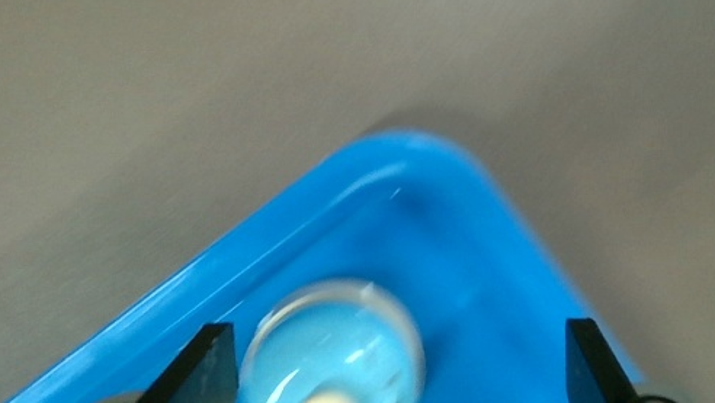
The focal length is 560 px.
The round light-blue bell seen at column 334, row 371, left or right of the fingertips, and how much? Report lengths in mm. Answer: 24 mm to the left
Teleop question: on the wrist feed, do I drive up or down to aim at the round light-blue bell seen at column 334, row 371? Answer: Down
how much further forward from the jaw tips to the round light-blue bell seen at column 334, row 371
Report lengths in mm. Answer: 23 mm
